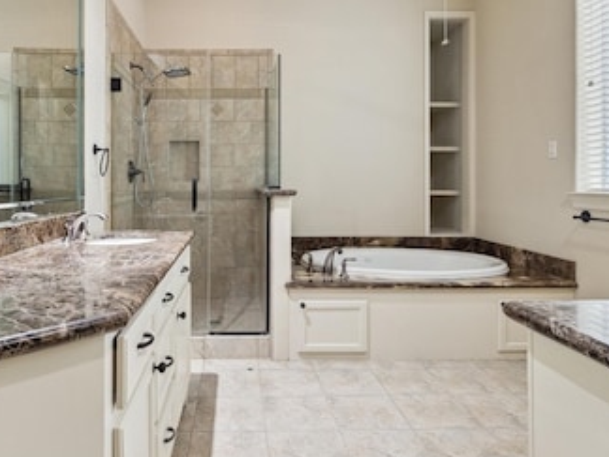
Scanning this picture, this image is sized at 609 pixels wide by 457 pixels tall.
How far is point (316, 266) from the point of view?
3.49 metres

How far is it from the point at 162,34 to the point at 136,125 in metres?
1.01

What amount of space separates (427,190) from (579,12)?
1.61m

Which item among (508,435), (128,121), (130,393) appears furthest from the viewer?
(128,121)

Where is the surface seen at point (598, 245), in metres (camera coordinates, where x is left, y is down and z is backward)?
(-1.60, 0.07, -2.88)

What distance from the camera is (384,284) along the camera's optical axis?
3.09 metres

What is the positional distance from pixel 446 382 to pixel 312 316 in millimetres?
816

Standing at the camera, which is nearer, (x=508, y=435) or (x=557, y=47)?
(x=508, y=435)

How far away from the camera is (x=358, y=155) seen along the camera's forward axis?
3.94 m

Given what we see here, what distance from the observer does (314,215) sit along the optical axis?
155 inches

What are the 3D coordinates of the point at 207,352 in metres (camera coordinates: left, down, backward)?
(0.65, 0.79, -3.08)

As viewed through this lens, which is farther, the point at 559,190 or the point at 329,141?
the point at 329,141

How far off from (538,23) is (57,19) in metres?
2.99

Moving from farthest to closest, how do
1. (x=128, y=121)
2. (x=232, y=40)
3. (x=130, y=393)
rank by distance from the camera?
1. (x=232, y=40)
2. (x=128, y=121)
3. (x=130, y=393)

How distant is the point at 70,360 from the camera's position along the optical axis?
853 mm

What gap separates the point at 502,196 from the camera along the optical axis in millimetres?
3736

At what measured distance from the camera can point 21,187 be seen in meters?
1.63

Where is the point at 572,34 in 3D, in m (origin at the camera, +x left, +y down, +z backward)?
(-1.58, -1.18, -2.97)

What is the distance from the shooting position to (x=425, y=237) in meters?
4.07

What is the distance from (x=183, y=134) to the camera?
329 cm

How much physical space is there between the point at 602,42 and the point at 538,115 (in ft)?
2.00

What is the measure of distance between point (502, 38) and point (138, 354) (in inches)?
140

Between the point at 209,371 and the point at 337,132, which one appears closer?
the point at 209,371
